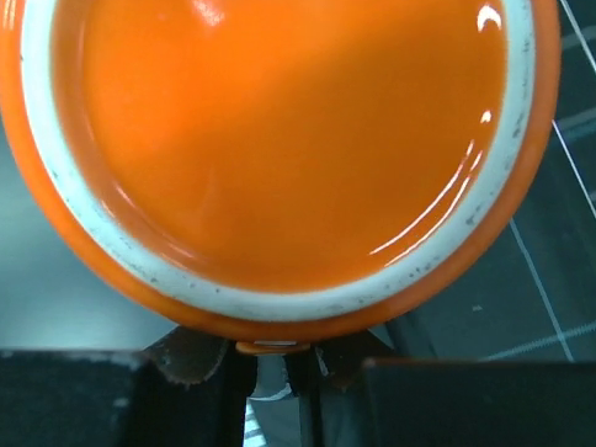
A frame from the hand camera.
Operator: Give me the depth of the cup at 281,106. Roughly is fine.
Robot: 3 inches.
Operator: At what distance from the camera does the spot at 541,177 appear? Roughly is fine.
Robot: 12 inches.
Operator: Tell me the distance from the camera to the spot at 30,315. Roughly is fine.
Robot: 14 inches.
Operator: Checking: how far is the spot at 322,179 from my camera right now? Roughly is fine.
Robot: 3 inches.
